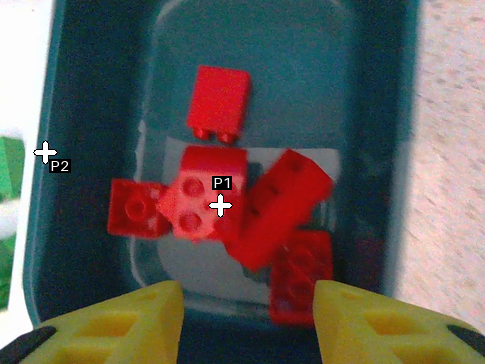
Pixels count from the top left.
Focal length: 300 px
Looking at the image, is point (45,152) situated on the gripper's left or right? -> left
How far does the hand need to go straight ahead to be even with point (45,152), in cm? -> 6.5 centimetres
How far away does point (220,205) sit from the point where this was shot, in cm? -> 13.7 centimetres
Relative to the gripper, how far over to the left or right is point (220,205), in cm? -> left: 1.2 centimetres
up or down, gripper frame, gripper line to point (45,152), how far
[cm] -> up: 2.4 centimetres
